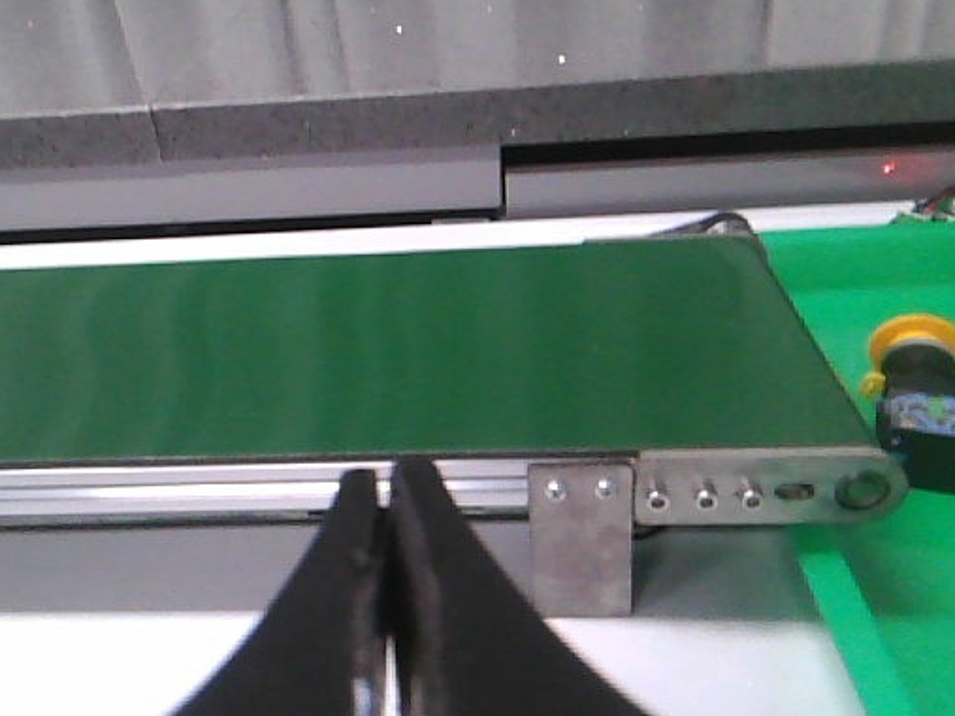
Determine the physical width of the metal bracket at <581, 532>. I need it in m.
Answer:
0.031
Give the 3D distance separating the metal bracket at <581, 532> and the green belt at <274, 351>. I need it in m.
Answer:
0.135
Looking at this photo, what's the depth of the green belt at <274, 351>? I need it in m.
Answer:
0.358
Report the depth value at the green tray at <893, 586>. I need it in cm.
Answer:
30.3
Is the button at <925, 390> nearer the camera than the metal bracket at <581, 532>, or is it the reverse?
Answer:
metal bracket
